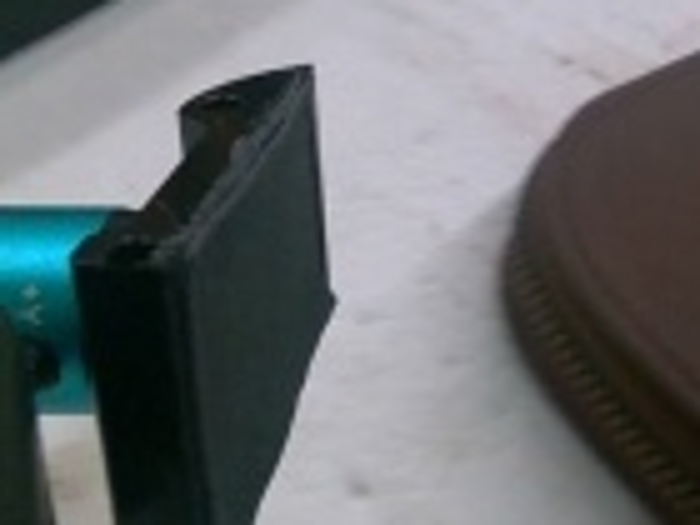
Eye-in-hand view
The spot at pixel (402, 437) vs the spot at pixel (162, 257): how much deeper into the scene is the first?
(a) 5.1 inches (b) 2.3 inches (c) 3.5 inches (d) 7.6 inches
(c) 3.5 inches
Between the spot at pixel (162, 257) and the spot at pixel (332, 477), what's the distance?
(a) 3.5 inches (b) 5.2 inches (c) 7.9 inches
(a) 3.5 inches
The spot at pixel (682, 47) farther than the spot at pixel (332, 477) by?
(a) 1.3 inches (b) 5.5 inches (c) 2.6 inches (d) 0.6 inches
(c) 2.6 inches
How far back from the lens is the spot at pixel (437, 427)?
(a) 6.5 inches (b) 12.1 inches
(a) 6.5 inches
Please estimate how far the spot at pixel (402, 437) lies from the spot at pixel (437, 427). (Unit: inches)
0.2 inches.
Distance of the spot at pixel (507, 497) from the lens?
(a) 4.0 inches (b) 2.6 inches (c) 9.8 inches (d) 6.3 inches
(d) 6.3 inches
